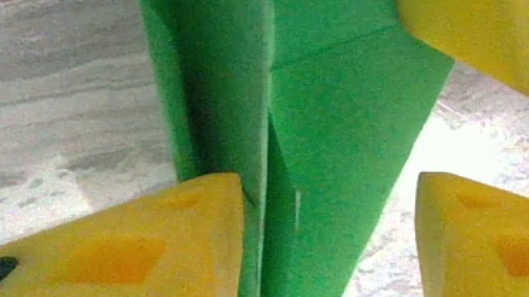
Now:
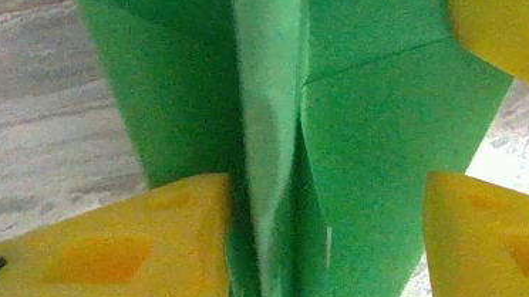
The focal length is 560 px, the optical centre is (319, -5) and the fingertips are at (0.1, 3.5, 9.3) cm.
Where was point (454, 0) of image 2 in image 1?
out of view
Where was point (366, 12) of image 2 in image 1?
[325, 0]
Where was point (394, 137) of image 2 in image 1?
[352, 119]
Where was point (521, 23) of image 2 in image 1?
[454, 10]
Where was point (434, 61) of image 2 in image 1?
[384, 46]
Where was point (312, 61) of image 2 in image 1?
[277, 48]
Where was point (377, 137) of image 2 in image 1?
[337, 120]
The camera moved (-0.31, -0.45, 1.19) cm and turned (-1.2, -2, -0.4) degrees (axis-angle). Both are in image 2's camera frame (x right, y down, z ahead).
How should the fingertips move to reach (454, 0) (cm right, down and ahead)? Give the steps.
Match in image 1: out of view, so can't triangulate
Depth by eye ≈ 10.9 cm
Right of the camera = (x - centre x) * depth / focal length = (454 - 319) * 10.9 / 560 = 2.6 cm
Down from the camera = (y - centre y) * depth / focal length = (0 - (-5)) * 10.9 / 560 = 0.1 cm
From the fingertips = (right, down, depth) - fingertips = (2.6, 0.1, 10.9) - (0.1, 3.5, 9.3) = (2.5, -3.4, 1.6) cm
Between the fingers? no
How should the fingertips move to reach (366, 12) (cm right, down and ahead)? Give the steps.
Match in image 1: (325, 0)
Lens distortion: small
With the camera's turn undone = (325, 0) rotated by (1.2, 2, 0.4) degrees = (345, -12)
Parallax in y = -12 - 12 = -24 px
Pixels from centre = -12 - (-5) = -7 px
Depth = (focal length * move down - pixels from centre * move ahead) / parallax = (560 * (-0.45) - (-7) * 1.19) / (-24) = (-252 - (-8.33)) / (-24) = -243.67 / (-24) = 10.2 cm
Right of the camera = (x - centre x) * depth / focal length = (366 - 319) * 10.2 / 560 = 0.9 cm
Down from the camera = (y - centre y) * depth / focal length = (12 - (-5)) * 10.2 / 560 = 0.3 cm
From the fingertips = (right, down, depth) - fingertips = (0.9, 0.3, 10.2) - (0.1, 3.5, 9.3) = (0.8, -3.2, 0.9) cm
Between the fingers? no
